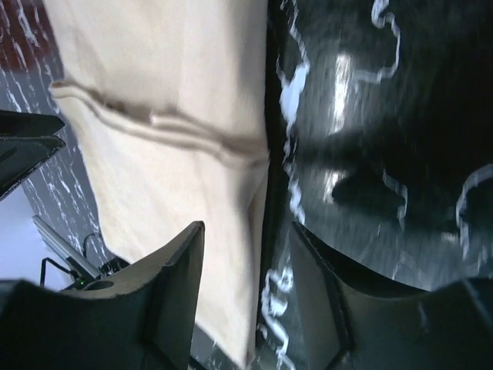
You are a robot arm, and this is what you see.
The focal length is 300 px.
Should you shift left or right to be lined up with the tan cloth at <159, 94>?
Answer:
Left
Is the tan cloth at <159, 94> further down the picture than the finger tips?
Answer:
No
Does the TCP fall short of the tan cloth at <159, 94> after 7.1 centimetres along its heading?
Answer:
Yes
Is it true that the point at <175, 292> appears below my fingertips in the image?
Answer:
Yes
